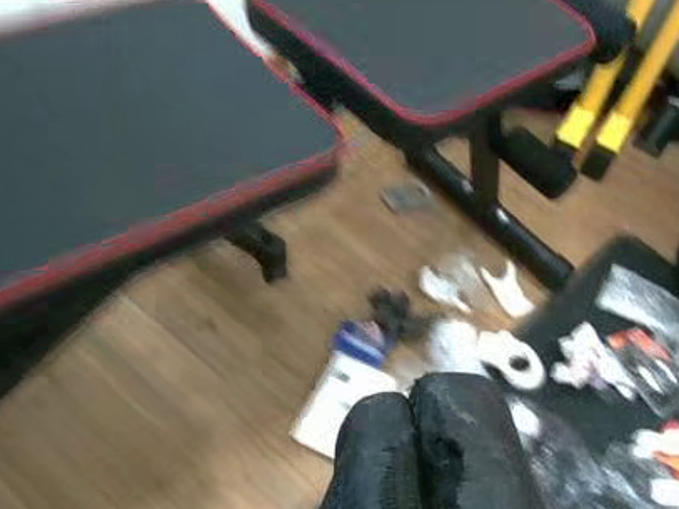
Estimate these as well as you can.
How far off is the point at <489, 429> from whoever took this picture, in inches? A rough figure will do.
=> Approximately 3 inches.
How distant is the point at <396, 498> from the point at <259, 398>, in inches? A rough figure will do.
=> ~32 inches
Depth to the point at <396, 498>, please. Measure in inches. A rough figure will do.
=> Looks like 3 inches.
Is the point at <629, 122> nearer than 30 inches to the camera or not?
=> No.
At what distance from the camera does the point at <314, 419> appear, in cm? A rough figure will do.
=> 84 centimeters or so.
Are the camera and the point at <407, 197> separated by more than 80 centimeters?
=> Yes.
